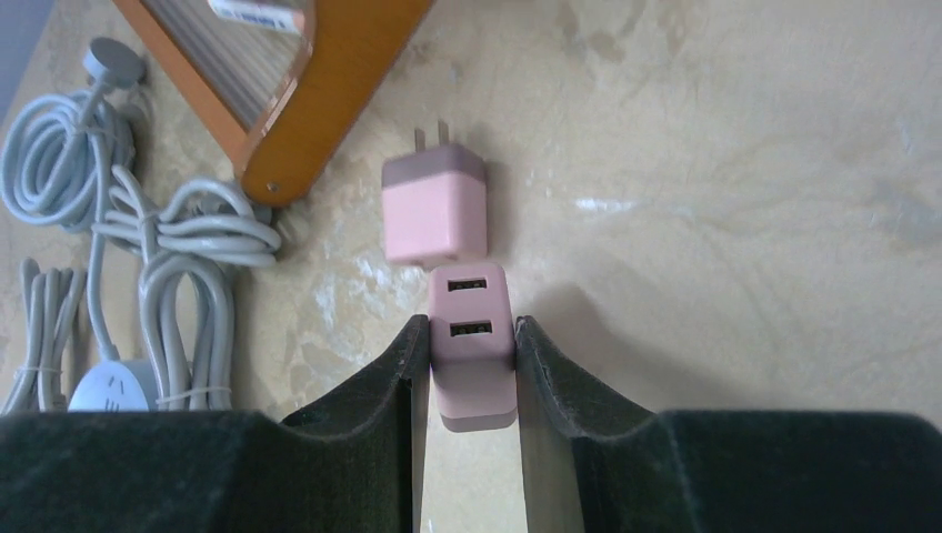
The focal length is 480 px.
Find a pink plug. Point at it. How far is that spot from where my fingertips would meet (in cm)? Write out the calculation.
Where the fingertips would meet: pixel (474, 324), depth: about 15.0 cm
Pink plug: pixel (469, 300), depth: about 14.5 cm
Ahead = object depth - fingertip depth = 14.5 - 15.0 = -0.5 cm
Right of the fingertips: about -0.2 cm
Down from the fingertips: about -0.7 cm
Straight-line distance = sqrt(ahead^2 + right^2 + down^2) = sqrt((-0.5)^2 + (-0.2)^2 + (-0.7)^2) = 0.9 cm
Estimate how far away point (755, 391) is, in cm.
15.4
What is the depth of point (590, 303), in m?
0.184
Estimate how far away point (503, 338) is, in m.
0.137
